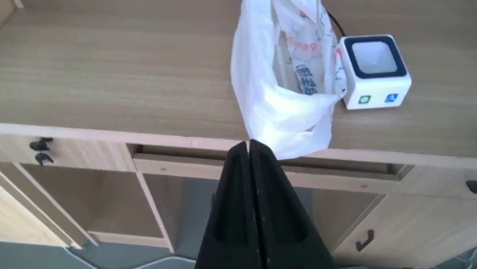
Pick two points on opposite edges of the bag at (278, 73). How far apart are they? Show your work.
Actual size ≈ 18.8 cm
Endpoints: (230, 73), (344, 73)
Apparent size = 344 - 230 = 114 px
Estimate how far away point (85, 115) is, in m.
0.530
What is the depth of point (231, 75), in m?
0.564
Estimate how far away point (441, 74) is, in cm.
59.1
